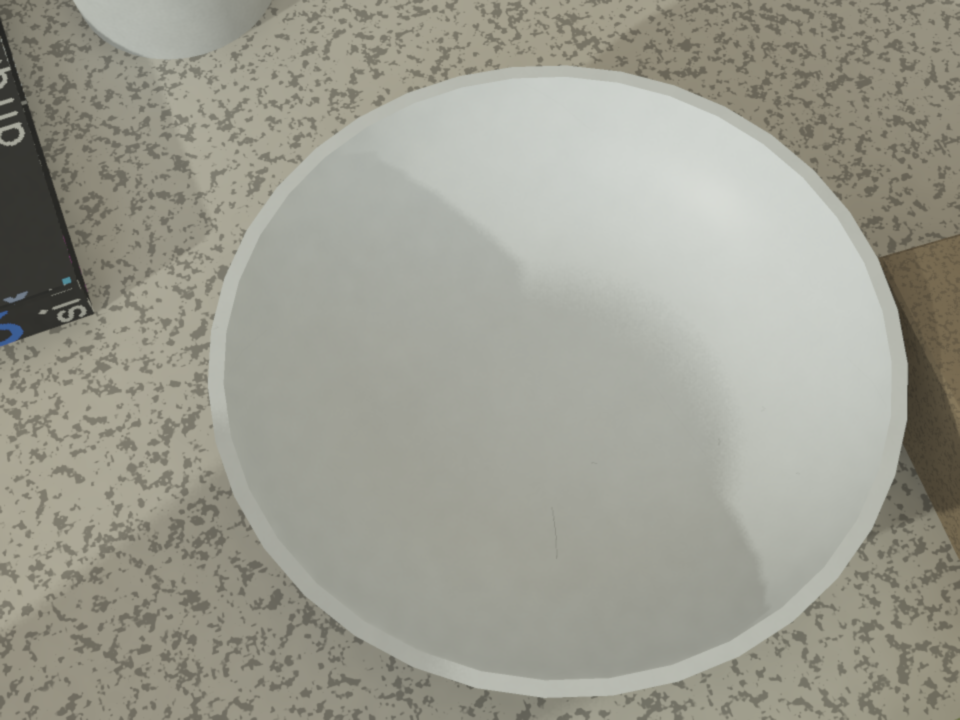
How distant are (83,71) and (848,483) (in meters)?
0.206

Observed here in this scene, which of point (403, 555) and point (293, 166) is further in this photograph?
point (293, 166)

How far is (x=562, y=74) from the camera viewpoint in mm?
293

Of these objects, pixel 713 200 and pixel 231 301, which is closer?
pixel 231 301

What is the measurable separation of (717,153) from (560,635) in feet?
0.354

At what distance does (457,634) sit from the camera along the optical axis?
25.9 cm

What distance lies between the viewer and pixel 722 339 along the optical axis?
297 mm

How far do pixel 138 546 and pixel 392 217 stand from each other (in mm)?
88

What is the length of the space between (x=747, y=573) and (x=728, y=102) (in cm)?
12.3

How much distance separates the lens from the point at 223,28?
1.094 feet

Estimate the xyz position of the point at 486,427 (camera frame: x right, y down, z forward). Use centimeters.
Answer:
(0.1, 1.4, 29.1)

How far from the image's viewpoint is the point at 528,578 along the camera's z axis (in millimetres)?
276

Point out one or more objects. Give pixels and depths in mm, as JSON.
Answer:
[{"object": "bowl", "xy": [558, 381], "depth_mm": 295}]

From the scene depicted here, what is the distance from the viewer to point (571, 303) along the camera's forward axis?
30.4cm

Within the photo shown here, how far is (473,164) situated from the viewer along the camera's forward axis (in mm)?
304

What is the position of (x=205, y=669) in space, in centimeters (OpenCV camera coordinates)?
(-5.5, 6.2, 27.3)

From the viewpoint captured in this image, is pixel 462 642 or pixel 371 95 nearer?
pixel 462 642

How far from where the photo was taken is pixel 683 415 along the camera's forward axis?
0.958 ft
